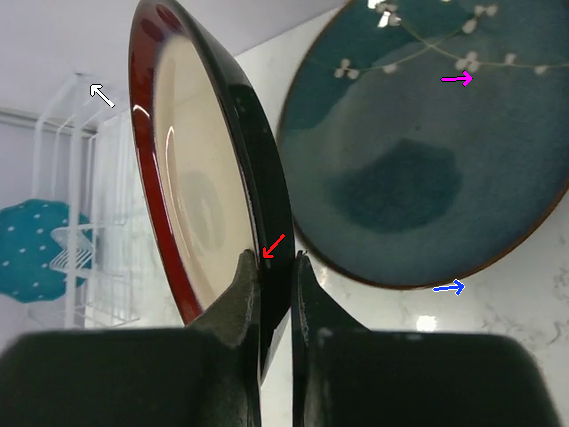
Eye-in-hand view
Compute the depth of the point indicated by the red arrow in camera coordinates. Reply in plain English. The camera depth at the point indicated by the red arrow is 4.5 inches.
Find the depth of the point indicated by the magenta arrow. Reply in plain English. The point indicated by the magenta arrow lies at roughly 8.4 inches from the camera.
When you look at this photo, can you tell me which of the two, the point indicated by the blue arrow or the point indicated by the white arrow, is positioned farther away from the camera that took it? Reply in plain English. Of the two, the point indicated by the blue arrow and the point indicated by the white arrow, the farther is the point indicated by the white arrow.
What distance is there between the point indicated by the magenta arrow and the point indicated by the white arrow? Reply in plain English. Going straight from the point indicated by the magenta arrow to the point indicated by the white arrow covers 22.1 inches.
